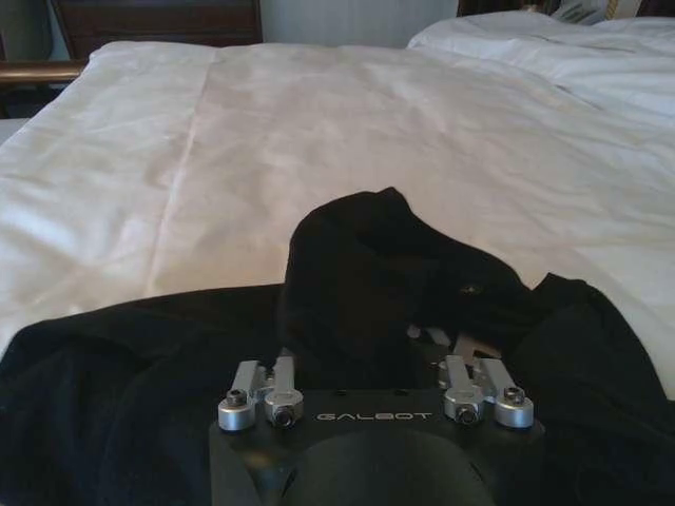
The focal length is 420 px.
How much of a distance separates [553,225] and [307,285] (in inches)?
13.17

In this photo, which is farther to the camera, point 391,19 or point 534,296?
point 391,19

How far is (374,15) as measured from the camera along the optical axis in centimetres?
312.4

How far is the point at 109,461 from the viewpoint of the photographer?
0.596 feet

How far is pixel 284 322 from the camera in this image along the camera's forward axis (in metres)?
0.214

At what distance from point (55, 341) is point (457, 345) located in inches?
9.94

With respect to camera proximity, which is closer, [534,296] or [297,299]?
[297,299]

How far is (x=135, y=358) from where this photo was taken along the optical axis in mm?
221

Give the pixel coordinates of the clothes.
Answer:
(401, 263)

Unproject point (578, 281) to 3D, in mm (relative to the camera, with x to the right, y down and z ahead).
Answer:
(186, 18, 320)

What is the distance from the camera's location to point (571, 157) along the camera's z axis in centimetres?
58.4

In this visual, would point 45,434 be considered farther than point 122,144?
No

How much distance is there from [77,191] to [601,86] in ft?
2.971

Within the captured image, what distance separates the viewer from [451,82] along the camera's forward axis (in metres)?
0.862

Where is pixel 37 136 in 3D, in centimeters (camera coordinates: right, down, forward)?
(-46.2, -18.7, 63.1)

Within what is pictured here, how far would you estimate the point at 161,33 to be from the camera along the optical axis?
8.149ft

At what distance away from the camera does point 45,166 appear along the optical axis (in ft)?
1.712

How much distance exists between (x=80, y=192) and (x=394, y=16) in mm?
3319
